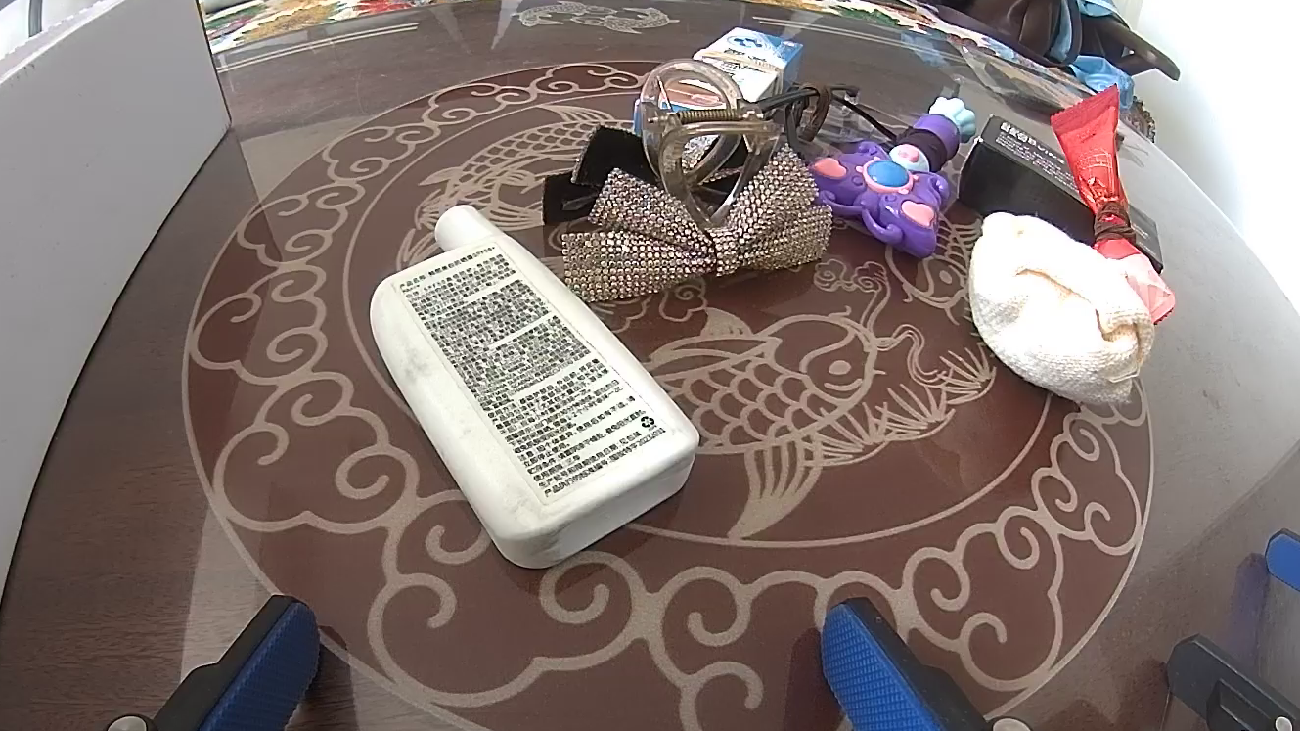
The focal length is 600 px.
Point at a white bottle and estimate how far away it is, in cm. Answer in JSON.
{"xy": [556, 434], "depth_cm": 12.1}
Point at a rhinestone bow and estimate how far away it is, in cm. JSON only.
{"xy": [648, 245], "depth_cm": 15.9}
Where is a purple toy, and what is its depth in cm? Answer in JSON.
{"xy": [892, 192], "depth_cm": 17.9}
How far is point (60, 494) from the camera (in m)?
0.13
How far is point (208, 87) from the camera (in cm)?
23.1
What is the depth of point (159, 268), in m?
0.19
